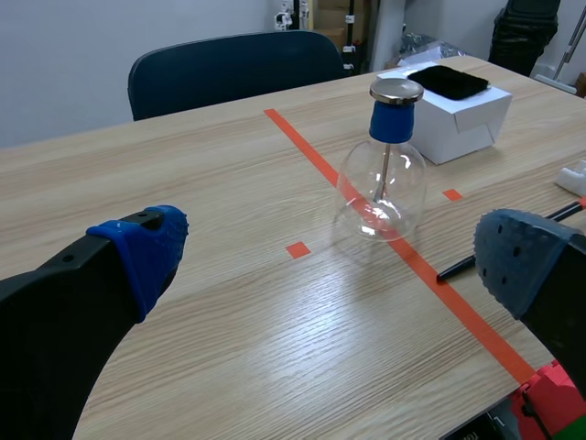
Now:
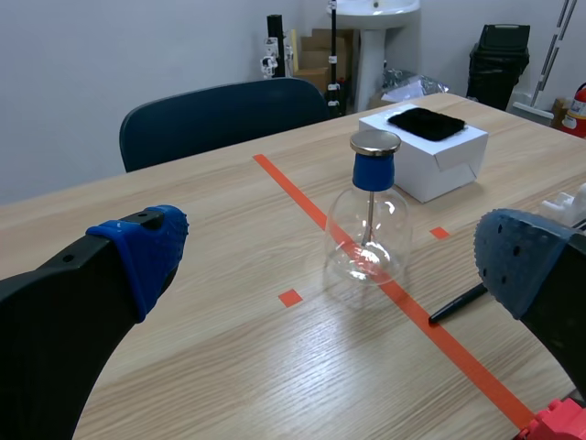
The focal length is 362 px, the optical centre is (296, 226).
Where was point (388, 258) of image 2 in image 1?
[399, 217]
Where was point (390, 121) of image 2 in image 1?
[410, 78]
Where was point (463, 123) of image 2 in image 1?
[487, 83]
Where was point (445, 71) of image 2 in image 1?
[466, 38]
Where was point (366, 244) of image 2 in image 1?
[378, 201]
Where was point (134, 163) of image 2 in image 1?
[142, 111]
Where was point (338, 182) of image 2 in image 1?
[350, 141]
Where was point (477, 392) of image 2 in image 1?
[480, 348]
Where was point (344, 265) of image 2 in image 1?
[354, 221]
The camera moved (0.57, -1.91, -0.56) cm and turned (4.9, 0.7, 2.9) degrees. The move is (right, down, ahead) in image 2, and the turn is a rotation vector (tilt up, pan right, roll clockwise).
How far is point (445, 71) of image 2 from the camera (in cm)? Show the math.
In image 1: (466, 38)
Lens distortion: small
With the camera's turn undone = (466, 38) rotated by (-4.9, -0.7, -2.9) degrees = (445, 69)
Disparity in y = 69 - 71 = -2 px, too small to triangulate
Depth: about 243.5 cm
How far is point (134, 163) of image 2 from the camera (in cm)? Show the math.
In image 1: (142, 111)
Lens distortion: small
With the camera's turn undone = (142, 111) rotated by (-4.9, -0.7, -2.9) degrees = (135, 152)
Disparity in y = 152 - 163 = -11 px
Pixels from centre = 152 - 226 = -74 px
Depth = (focal length * move down - pixels from centre * move ahead) / disparity = (362 * (-1.91) - (-74) * (-0.56)) / (-11) = (-691.42 - 41.44) / (-11) = -732.86 / (-11) = 66.6 cm
